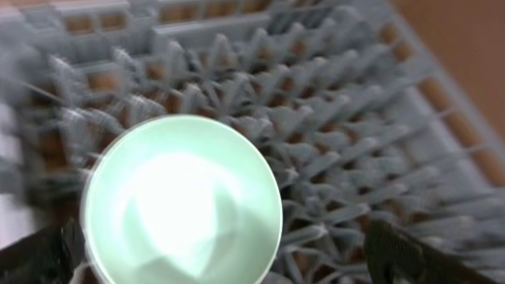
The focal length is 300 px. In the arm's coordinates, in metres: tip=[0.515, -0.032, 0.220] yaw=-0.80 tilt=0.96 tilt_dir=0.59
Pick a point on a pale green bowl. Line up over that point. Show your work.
Pale green bowl: at (180, 202)
Going straight down, the gripper lands at: (173, 263)
Gap right in the image ≈ 0.001 m
Gap up in the image ≈ 0.043 m
Image right, in the arm's axes = (cos(yaw), sin(yaw)) = (cos(-0.80), sin(-0.80)) = (0.697, -0.717)
Image up, in the arm's axes = (-sin(yaw), cos(yaw)) = (0.717, 0.697)
Move = gap right × image right + gap up × image up = 0.001 × (0.697, -0.717) + 0.043 × (0.717, 0.697) = (0.032, 0.029) m
New position = tip + move = (0.515, -0.032) + (0.032, 0.029) = (0.547, -0.003) m
Distance to move = √(0.032² + 0.029²) = 0.043 m
Lined up before moving (within 0.02 m)? 0.043 ≥ 0.02, so no
